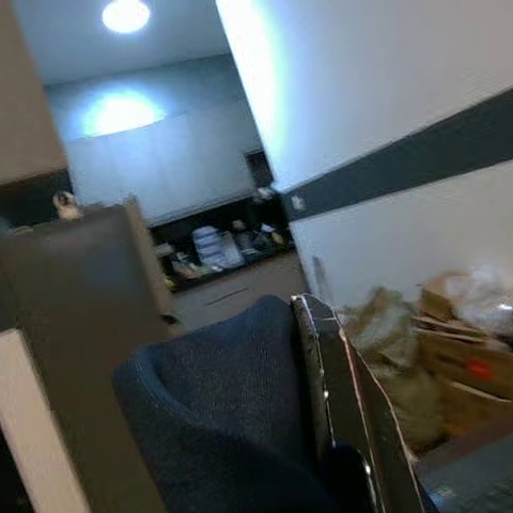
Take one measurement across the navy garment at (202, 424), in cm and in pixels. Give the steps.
Real size ≈ 3.0 cm
Edge pixels: (136, 439), (305, 402)
Apparent size = √((305 − 136)² + (439 − 402)²) = 173 px
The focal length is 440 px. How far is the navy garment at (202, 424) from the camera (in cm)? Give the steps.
Distance = focal length × real size / apparent size = 440 × 3.0 / 173 = 7.6 cm
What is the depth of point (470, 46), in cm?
93.9
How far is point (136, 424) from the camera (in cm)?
7.6
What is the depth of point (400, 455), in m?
0.069
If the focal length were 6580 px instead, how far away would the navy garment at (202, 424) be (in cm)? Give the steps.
Distance = focal length × real size / apparent size = 6580 × 3.0 / 173 = 114.1 cm
